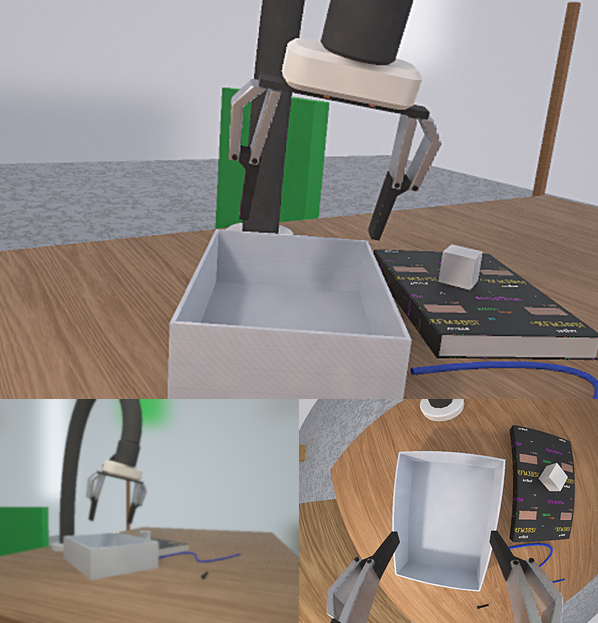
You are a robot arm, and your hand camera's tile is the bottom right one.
Tell me the gap between the fingertips and the bin @ (445,516). I need it in inches. Leave out the unit.
3.9
Tell me the sideways distance I'd have to cover to line up with the cube @ (553,477). I need it in inches. Leave out the unit. Positive means right.
6.7
I need to line up with the bolt @ (482,606). How far sideways? I need it in inches. Leave out the unit. Count right as positive.
3.4
Question for the scene: gripper goes 3 inches ahead in its facing direction — is the cube @ (553,477) still beyond it?
no
tool tip to the book @ (532,495), distance please
I need it in inches. Leave out the unit.
6.6
how far ahead along the gripper direction is the bolt @ (482,606)
I need it in inches. Leave out the unit.
1.0
